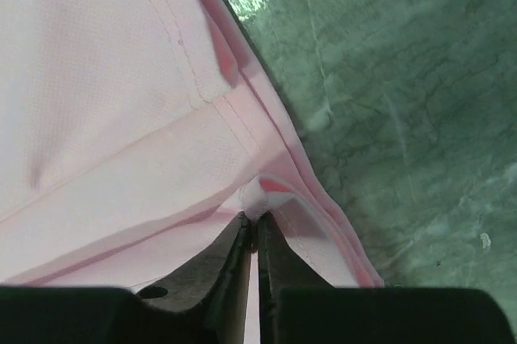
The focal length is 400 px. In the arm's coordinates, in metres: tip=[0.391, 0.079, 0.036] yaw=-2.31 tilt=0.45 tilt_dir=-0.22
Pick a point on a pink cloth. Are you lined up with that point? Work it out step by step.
Pink cloth: pixel (114, 120)
Going straight down, the gripper lands at: (254, 222)
Gap right in the picture: about -0.064 m
Gap up in the picture: about 0.030 m
Picture right, in the arm's axes = (cos(yaw), sin(yaw)) = (cos(-2.31), sin(-2.31)) = (-0.674, -0.739)
Picture up, in the arm's axes = (-sin(yaw), cos(yaw)) = (0.739, -0.674)
Move = gap right * picture right + gap up * picture up = -0.064 * (-0.674, -0.739) + 0.030 * (0.739, -0.674) = (0.065, 0.027) m
Goal = tip + move = (0.391, 0.079) + (0.065, 0.027) = (0.456, 0.106) m
Distance to move = sqrt(0.065^2 + 0.027^2) = 0.070 m
Lined up (within 0.02 m)? 0.070 >= 0.02, so no
